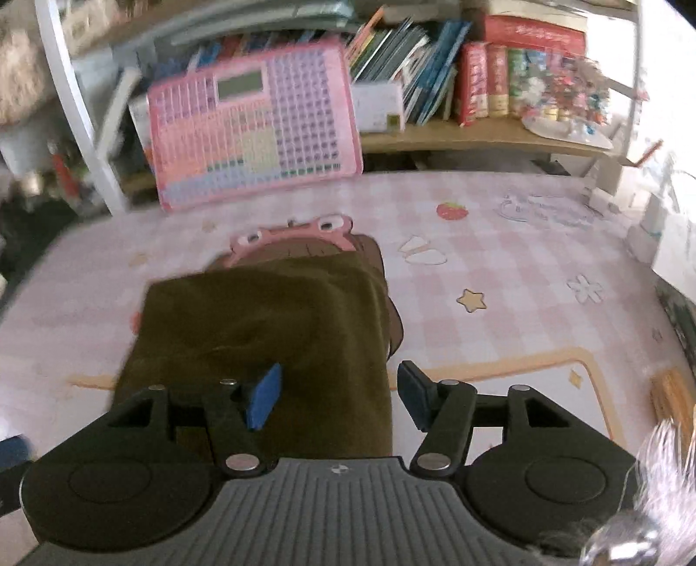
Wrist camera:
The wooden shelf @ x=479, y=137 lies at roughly 41.9cm from the camera.
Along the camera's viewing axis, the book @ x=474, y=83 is 39.4cm out.
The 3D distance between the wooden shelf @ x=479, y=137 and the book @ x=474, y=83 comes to 9.2cm.
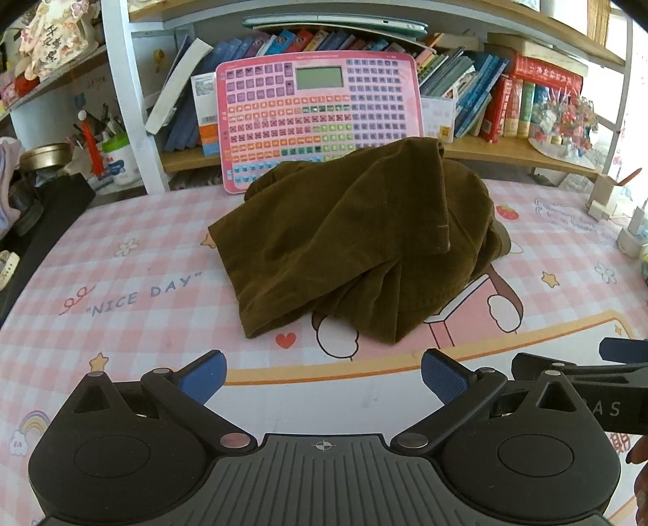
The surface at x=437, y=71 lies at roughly 40.4cm from the camera.
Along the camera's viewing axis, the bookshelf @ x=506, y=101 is 41.6cm out.
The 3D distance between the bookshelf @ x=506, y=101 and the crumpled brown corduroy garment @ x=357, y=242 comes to 47.3cm.
